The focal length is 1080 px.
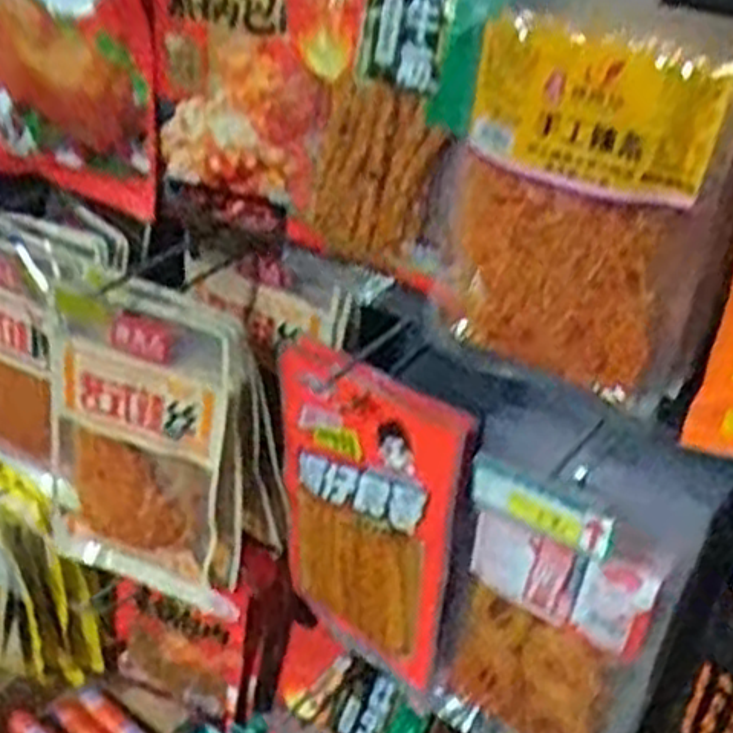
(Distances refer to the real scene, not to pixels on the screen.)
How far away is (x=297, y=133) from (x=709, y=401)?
0.315 m

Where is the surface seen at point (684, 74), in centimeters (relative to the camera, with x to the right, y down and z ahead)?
(15.0, -13.7, 52.4)

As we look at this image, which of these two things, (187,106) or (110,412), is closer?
(187,106)

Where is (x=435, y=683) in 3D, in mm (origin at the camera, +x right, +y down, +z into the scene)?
(53, 242, 812)

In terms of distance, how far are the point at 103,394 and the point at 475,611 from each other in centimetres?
34.6

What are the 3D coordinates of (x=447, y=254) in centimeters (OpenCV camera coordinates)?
(4.8, -6.6, 65.3)

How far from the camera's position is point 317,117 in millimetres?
701

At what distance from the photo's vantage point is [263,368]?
0.839 meters

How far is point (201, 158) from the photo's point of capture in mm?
768

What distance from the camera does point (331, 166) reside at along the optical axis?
27.58 inches

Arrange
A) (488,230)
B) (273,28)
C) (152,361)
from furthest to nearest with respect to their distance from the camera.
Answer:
(152,361) > (273,28) > (488,230)

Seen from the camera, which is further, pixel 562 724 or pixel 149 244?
pixel 149 244

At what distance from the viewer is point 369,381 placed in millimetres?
779

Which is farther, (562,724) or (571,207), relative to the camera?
(562,724)

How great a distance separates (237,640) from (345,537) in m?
0.395

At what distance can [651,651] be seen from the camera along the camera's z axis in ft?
2.277

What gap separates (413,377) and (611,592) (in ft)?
0.697

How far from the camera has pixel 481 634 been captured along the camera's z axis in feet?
2.529

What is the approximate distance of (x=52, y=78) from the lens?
751 millimetres

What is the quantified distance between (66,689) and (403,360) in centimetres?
90.5

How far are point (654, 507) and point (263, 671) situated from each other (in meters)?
0.635

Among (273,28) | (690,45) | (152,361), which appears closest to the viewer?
(690,45)

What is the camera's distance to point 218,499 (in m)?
0.865
